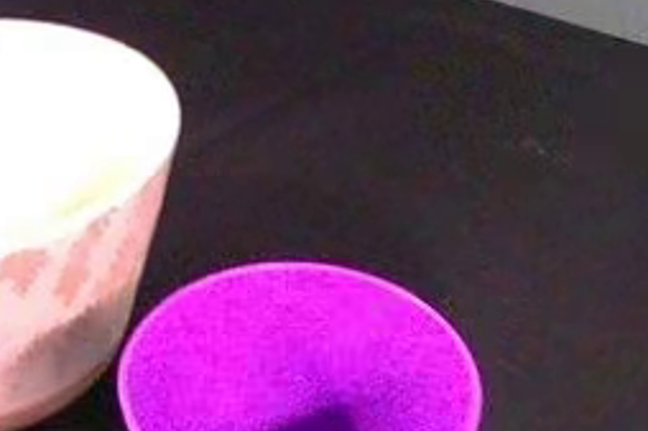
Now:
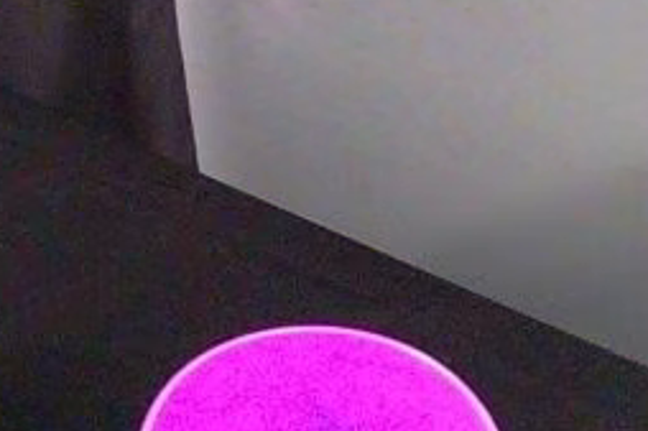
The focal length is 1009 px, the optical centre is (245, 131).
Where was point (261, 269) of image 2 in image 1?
out of view
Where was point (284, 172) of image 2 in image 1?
out of view
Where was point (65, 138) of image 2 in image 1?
out of view
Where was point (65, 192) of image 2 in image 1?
out of view
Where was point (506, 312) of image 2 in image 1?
[531, 10]
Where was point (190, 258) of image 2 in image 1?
out of view
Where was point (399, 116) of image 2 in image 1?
out of view
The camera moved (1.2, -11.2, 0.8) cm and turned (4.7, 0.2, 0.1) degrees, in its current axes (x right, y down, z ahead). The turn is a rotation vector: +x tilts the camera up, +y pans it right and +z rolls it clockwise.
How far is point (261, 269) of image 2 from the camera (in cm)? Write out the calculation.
In image 1: out of view, so can't triangulate
Estimated depth ~ 55.1 cm
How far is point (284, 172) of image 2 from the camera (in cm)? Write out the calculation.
In image 1: out of view, so can't triangulate
Estimated depth ~ 102.3 cm
